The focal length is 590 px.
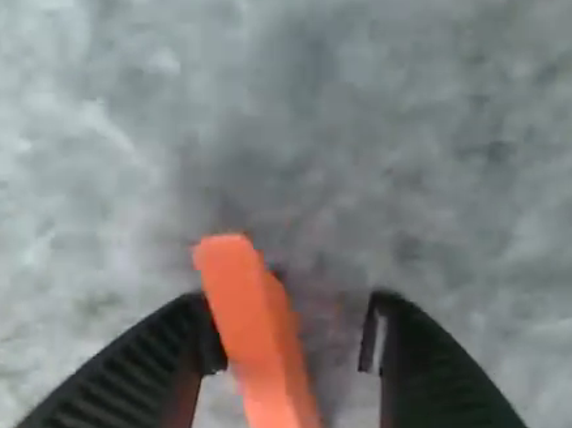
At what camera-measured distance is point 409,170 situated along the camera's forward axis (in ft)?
0.339

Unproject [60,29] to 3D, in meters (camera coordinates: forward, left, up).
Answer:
(0.093, 0.036, 0.029)

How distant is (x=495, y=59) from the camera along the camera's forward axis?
9.4cm

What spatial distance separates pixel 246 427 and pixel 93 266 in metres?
0.051

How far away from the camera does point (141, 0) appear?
0.091 metres

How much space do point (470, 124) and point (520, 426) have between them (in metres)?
0.048

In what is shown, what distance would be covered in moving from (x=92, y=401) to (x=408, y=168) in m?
0.065

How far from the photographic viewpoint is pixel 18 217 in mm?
109

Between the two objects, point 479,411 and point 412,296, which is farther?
point 412,296

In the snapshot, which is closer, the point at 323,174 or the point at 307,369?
the point at 323,174

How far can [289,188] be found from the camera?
10.5cm

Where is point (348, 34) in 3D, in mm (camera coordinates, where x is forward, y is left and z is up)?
(93, -10, 28)

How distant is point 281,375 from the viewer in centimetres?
11.5

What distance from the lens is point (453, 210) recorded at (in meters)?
0.107

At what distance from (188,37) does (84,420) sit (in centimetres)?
6.1

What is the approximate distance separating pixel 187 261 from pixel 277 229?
0.062 ft

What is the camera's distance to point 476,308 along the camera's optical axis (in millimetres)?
117

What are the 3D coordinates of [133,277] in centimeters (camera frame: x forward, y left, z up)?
(11.4, 3.0, -1.2)

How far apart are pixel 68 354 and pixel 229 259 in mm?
44

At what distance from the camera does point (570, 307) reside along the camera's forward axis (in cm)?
11.6
